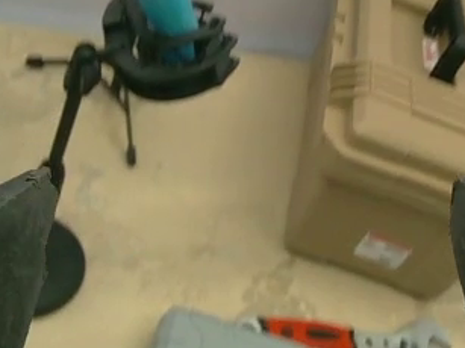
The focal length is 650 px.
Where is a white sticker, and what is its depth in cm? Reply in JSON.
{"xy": [379, 250], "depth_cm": 72.4}
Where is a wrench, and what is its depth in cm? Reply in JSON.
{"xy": [414, 345], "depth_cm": 70.5}
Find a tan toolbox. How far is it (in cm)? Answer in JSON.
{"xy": [405, 132], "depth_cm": 63.9}
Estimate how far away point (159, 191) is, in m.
0.745
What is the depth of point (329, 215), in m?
0.695
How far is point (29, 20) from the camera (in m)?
0.880
